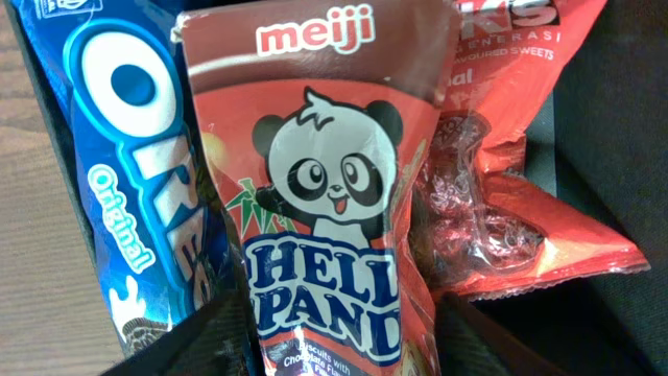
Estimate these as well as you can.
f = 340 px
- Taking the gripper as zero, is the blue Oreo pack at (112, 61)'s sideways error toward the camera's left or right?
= left
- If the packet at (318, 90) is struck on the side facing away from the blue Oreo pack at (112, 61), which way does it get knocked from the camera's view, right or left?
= left
